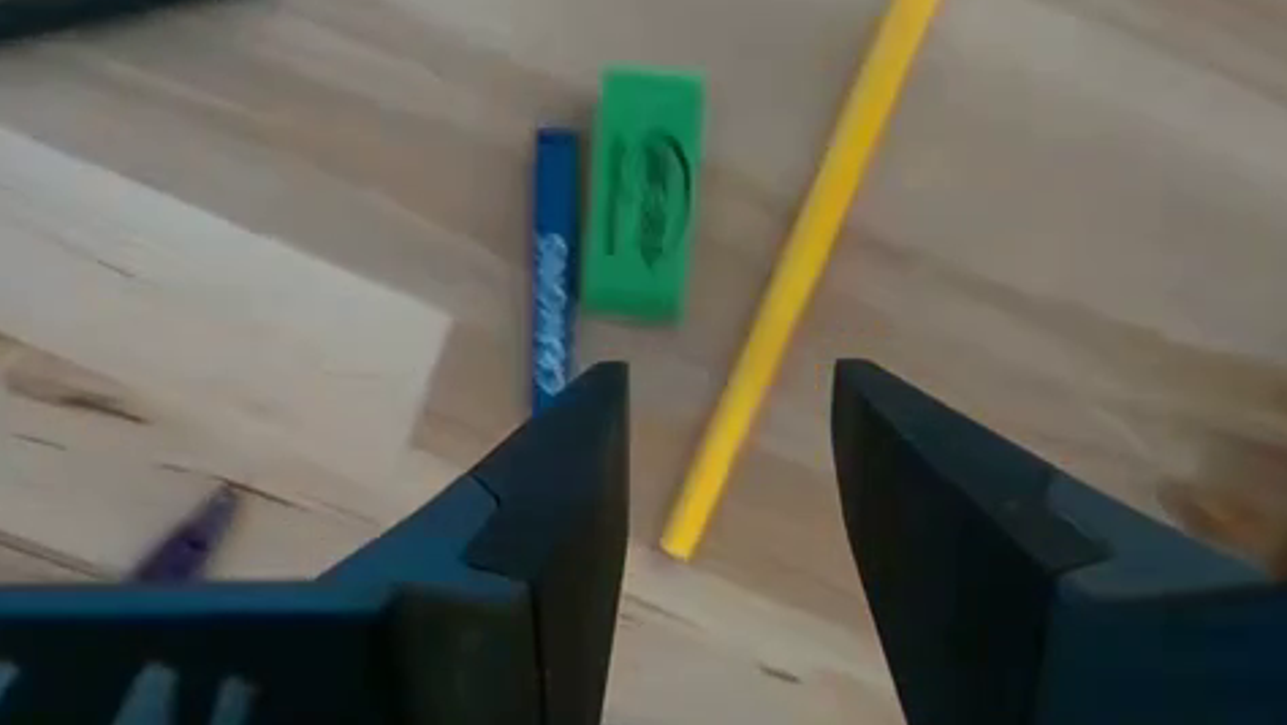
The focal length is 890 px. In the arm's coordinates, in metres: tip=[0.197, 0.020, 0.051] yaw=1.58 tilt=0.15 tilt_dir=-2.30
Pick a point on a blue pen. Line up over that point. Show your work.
Blue pen: pixel (560, 145)
Where the gripper would land: (750, 252)
Gap right in the image ≈ -0.036 m
Gap up in the image ≈ 0.022 m
Image right, in the arm's axes = (cos(yaw), sin(yaw)) = (cos(1.58), sin(1.58)) = (-0.009, 1.000)
Image up, in the arm's axes = (-sin(yaw), cos(yaw)) = (-1.000, -0.009)
Move = gap right · image right + gap up · image up = -0.036 · (-0.009, 1.000) + 0.022 · (-1.000, -0.009) = (-0.022, -0.036) m
Goal = tip + move = (0.197, 0.020) + (-0.022, -0.036) = (0.175, -0.016) m
Length of the move = √((-0.022)² + (-0.036)²) = 0.042 m
Lined up to begin with (within 0.02 m)? 0.042 ≥ 0.02, so no
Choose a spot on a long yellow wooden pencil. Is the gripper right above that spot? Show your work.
Long yellow wooden pencil: pixel (837, 199)
Where the gripper would land: (750, 252)
Gap right in the image ≈ 0.016 m
Gap up in the image ≈ 0.011 m
Image right, in the arm's axes = (cos(yaw), sin(yaw)) = (cos(1.58), sin(1.58)) = (-0.009, 1.000)
Image up, in the arm's axes = (-sin(yaw), cos(yaw)) = (-1.000, -0.009)
Move = gap right · image right + gap up · image up = 0.016 · (-0.009, 1.000) + 0.011 · (-1.000, -0.009) = (-0.011, 0.016) m
Goal = tip + move = (0.197, 0.020) + (-0.011, 0.016) = (0.186, 0.036) m
Length of the move = √((-0.011)² + 0.016²) = 0.019 m
Lined up (within 0.02 m)? 0.019 < 0.02, so yes
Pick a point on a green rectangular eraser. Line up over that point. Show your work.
Green rectangular eraser: pixel (636, 245)
Where the gripper would land: (750, 252)
Gap right in the image ≈ -0.022 m
Gap up in the image ≈ 0.003 m
Image right, in the arm's axes = (cos(yaw), sin(yaw)) = (cos(1.58), sin(1.58)) = (-0.009, 1.000)
Image up, in the arm's axes = (-sin(yaw), cos(yaw)) = (-1.000, -0.009)
Move = gap right · image right + gap up · image up = -0.022 · (-0.009, 1.000) + 0.003 · (-1.000, -0.009) = (-0.003, -0.022) m
Goal = tip + move = (0.197, 0.020) + (-0.003, -0.022) = (0.194, -0.002) m
Length of the move = √((-0.003)² + (-0.022)²) = 0.022 m
Lined up to begin with (within 0.02 m)? 0.022 ≥ 0.02, so no
